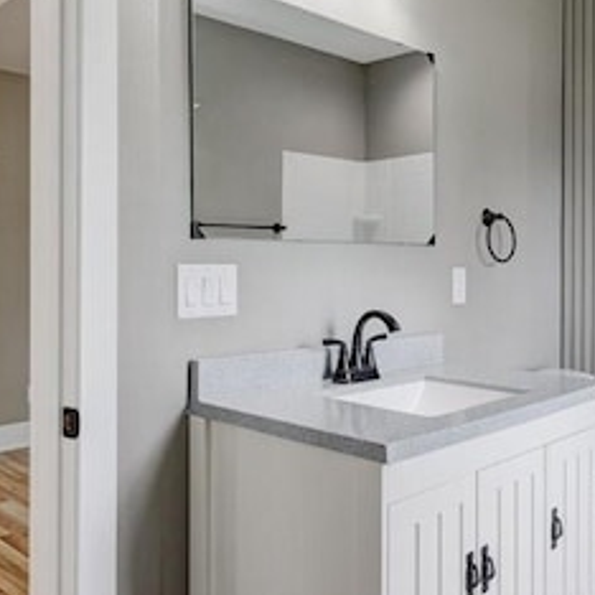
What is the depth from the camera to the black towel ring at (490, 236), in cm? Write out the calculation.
Opposite edges: (495, 209), (502, 264)
True span parallel to the image plane ≈ 19.9 cm
Span in the image = sqrt((502 - 495)^2 + (264 - 209)^2) = 55 px
Focal length ≈ 720 px
Distance = focal length * true span / span in the image = 720 * 19.9 / 55 = 260.5 cm
